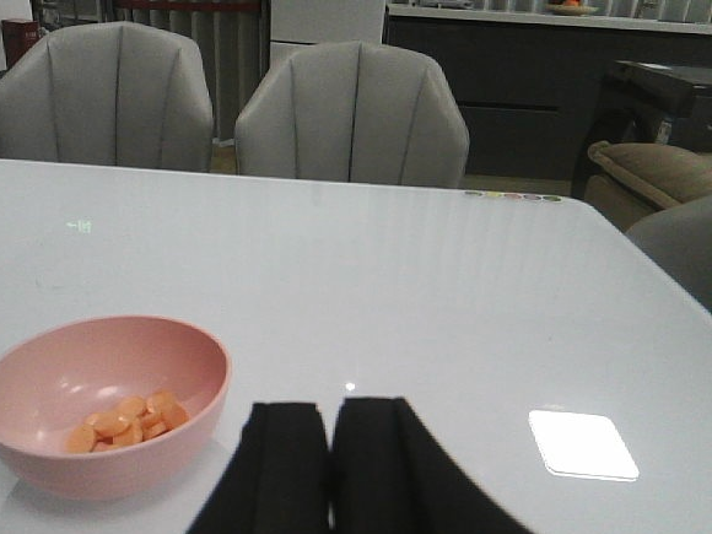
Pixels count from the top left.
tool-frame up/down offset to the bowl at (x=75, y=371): down: 11.2cm
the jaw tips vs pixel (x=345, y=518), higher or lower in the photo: higher
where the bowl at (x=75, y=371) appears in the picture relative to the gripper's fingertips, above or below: above
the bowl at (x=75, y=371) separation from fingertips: 29.8cm
